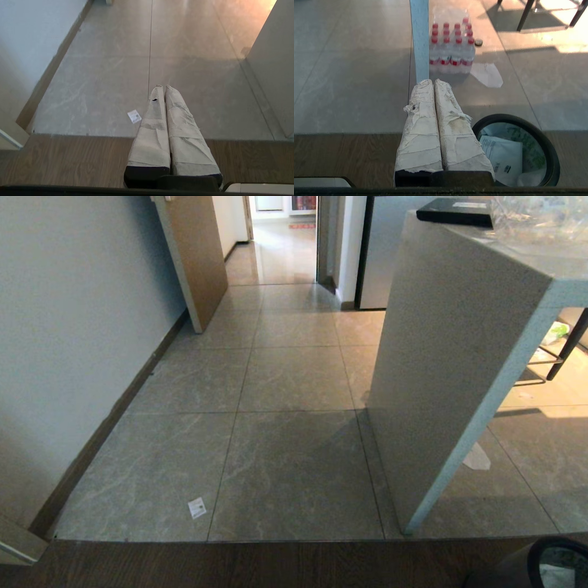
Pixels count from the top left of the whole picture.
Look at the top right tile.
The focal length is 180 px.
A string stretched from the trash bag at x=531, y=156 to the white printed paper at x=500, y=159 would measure 3 in.
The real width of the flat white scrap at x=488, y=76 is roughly 7 in.
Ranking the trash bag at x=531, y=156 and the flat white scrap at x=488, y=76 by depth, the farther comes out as the flat white scrap.
